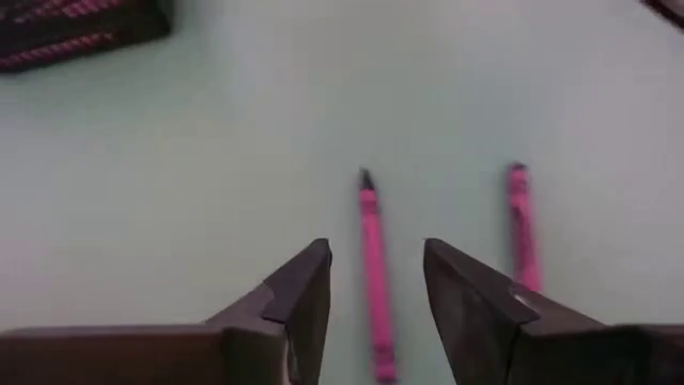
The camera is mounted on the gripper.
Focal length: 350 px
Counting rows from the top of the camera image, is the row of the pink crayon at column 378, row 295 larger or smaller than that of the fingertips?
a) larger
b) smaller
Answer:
a)
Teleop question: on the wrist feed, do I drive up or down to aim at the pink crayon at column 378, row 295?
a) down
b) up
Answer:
a)
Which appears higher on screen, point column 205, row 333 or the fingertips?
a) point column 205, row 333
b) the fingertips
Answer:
b)
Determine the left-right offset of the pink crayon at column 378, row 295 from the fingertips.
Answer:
Right: 4 mm.
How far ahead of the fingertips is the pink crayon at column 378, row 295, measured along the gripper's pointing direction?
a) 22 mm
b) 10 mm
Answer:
a)
